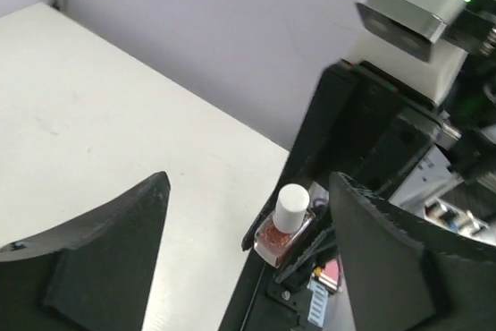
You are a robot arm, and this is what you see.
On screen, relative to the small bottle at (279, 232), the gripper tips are higher.
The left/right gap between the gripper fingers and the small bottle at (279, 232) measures 1.7 cm right.
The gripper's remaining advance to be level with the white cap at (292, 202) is 0.7 cm.
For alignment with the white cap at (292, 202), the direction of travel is right.
